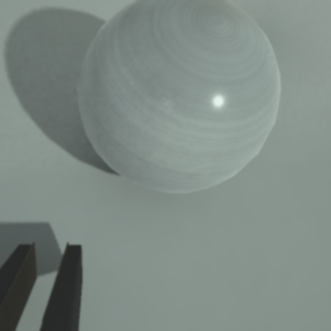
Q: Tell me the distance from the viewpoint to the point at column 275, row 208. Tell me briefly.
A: Estimated at 16.4 centimetres.
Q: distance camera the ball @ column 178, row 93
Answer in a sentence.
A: It's about 9.8 centimetres away.
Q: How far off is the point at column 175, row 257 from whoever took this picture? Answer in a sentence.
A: The camera is 14.1 centimetres from the point at column 175, row 257.
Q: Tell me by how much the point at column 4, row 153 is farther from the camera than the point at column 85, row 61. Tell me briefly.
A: By about 2.0 centimetres.
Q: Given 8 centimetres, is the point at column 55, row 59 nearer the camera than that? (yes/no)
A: no
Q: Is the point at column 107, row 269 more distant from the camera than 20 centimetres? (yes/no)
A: no
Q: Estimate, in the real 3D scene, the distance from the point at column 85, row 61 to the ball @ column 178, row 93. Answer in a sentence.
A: It's about 3.7 centimetres.
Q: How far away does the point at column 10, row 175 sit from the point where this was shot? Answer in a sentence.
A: The point at column 10, row 175 sits about 13.4 centimetres away.
